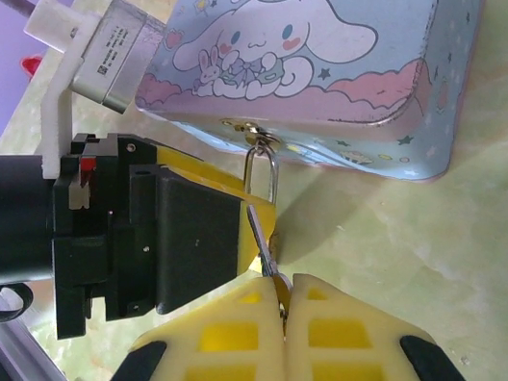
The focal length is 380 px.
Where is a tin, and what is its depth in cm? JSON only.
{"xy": [331, 35], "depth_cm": 16.2}
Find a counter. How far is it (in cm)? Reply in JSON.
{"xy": [504, 238], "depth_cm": 16.2}
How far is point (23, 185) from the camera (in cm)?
15.1
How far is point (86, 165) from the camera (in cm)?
14.6
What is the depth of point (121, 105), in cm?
15.0
